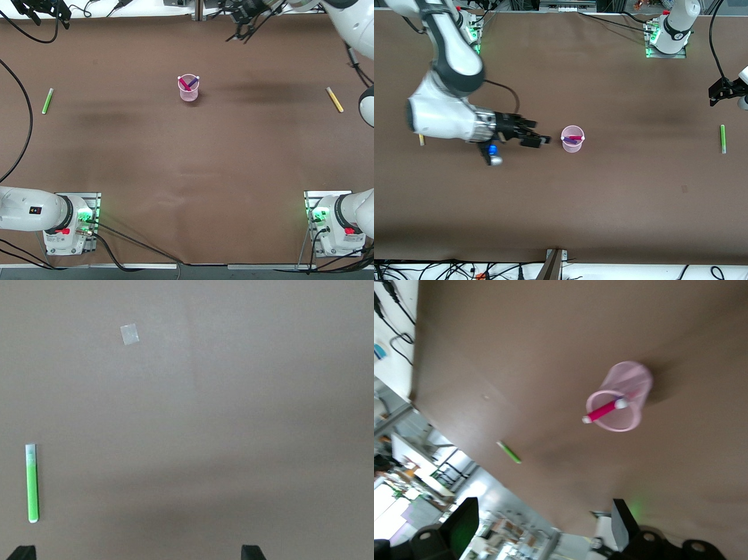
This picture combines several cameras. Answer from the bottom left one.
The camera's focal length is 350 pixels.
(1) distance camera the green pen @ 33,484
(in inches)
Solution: roughly 21.7 in
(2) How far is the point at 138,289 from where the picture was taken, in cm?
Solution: roughly 53.7 cm
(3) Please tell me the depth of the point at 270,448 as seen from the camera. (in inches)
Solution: roughly 22.1 in
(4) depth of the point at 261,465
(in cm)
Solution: roughly 56.2 cm
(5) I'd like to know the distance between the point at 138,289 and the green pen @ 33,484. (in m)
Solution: roughly 0.358 m
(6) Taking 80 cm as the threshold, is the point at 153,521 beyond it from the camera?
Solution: no
